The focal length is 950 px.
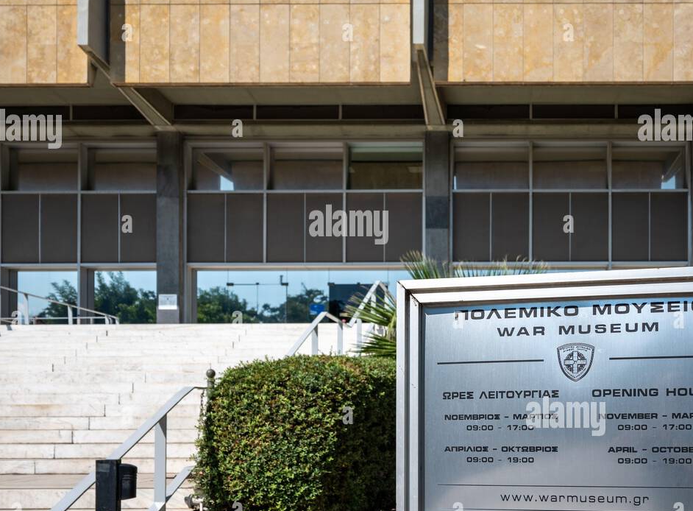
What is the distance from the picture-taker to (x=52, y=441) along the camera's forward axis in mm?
10172

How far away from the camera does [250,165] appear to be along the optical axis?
23936mm

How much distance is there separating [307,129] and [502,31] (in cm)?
561

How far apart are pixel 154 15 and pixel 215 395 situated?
46.2 ft

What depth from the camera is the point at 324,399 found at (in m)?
7.45

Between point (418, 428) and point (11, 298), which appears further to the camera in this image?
point (11, 298)

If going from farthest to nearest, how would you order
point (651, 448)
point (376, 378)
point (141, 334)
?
point (141, 334) → point (376, 378) → point (651, 448)

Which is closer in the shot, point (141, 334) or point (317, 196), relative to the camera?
point (141, 334)

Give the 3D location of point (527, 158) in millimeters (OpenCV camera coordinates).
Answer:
(4445, -2381, 23389)

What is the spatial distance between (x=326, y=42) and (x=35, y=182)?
355 inches

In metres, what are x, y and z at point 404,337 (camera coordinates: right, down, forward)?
(0.31, 0.43, 4.96)

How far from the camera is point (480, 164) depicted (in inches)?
926

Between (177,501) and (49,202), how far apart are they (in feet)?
57.0

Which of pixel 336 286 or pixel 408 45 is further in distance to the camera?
pixel 336 286

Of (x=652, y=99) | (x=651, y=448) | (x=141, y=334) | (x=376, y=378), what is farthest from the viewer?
(x=652, y=99)

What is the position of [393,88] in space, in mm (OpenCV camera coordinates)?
(1041, -3712, 21183)

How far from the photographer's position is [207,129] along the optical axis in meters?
23.3

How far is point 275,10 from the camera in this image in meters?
19.8

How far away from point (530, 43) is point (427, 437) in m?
16.2

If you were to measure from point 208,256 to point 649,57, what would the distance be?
1117 centimetres

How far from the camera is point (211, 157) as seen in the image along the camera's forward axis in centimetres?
2403

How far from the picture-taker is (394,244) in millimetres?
23248

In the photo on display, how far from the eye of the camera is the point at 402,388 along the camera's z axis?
4.90 m
